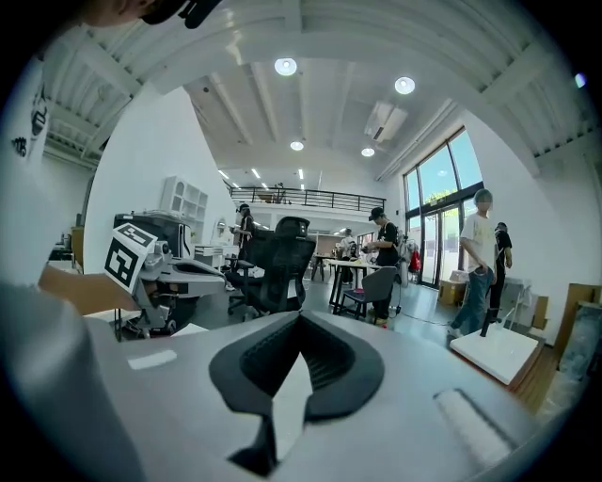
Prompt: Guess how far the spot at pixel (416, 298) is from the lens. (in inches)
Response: Its depth is about 99.3 inches.

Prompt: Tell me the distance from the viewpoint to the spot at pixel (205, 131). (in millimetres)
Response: Looks like 4862 millimetres.

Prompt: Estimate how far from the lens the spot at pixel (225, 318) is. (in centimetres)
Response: About 137.1 centimetres from the camera.

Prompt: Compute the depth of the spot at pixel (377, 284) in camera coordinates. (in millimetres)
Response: The camera is 1320 millimetres from the spot at pixel (377, 284).

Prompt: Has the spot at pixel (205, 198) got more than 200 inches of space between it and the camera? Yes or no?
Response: No

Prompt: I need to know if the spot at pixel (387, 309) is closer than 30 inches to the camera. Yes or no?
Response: No

